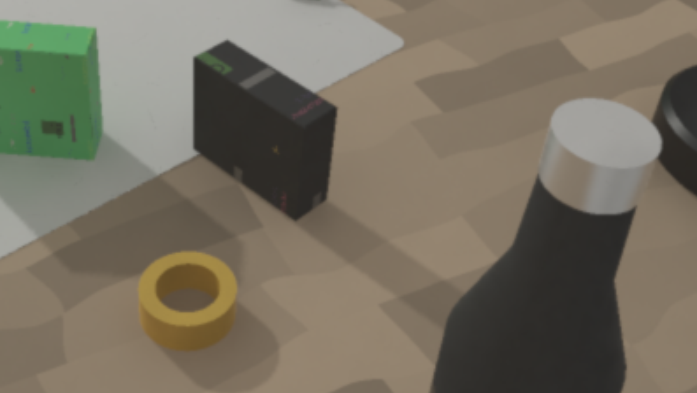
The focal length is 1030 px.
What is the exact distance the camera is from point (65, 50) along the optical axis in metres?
0.547

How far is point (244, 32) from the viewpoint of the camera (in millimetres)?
708

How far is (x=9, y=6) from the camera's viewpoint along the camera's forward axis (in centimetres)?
70.4

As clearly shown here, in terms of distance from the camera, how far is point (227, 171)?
599mm

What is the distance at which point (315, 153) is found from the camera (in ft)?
1.817

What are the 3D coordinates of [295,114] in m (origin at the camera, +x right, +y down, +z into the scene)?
(-0.028, -0.043, 0.537)

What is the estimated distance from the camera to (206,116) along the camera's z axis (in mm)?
587

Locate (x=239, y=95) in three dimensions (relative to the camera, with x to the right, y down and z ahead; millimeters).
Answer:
(-59, -55, 555)

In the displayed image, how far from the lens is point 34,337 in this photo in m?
0.502

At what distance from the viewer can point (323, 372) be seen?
1.659ft

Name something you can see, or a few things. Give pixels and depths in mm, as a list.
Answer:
- bottle (532, 355): 320 mm
- box (262, 128): 556 mm
